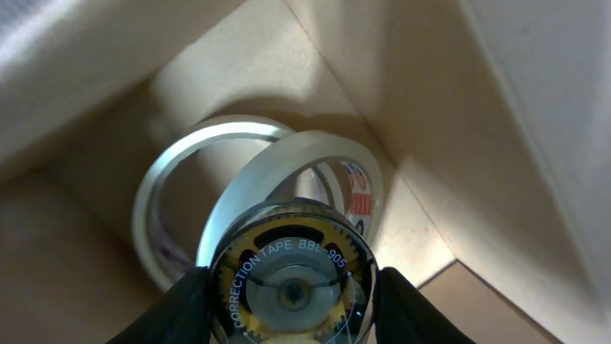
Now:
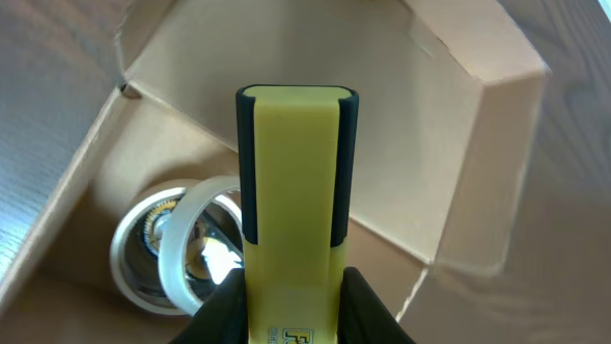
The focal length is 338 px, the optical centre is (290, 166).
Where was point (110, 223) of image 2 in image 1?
[154, 148]
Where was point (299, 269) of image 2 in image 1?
moved
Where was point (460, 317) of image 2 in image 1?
out of view
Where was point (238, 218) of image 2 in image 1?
hidden
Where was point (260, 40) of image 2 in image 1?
out of view
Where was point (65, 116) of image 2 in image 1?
out of view
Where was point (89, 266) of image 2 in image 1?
[108, 192]
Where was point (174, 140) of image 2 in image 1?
[285, 62]
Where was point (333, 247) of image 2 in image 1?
moved
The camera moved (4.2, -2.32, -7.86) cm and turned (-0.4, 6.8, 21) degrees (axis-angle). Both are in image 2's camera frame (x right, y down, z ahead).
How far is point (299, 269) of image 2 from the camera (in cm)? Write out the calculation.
Match in image 1: it moved, so can't triangulate
Depth ≈ 7.9 cm
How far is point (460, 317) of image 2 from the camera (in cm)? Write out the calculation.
Match in image 1: out of view, so can't triangulate
Depth ≈ 37.1 cm
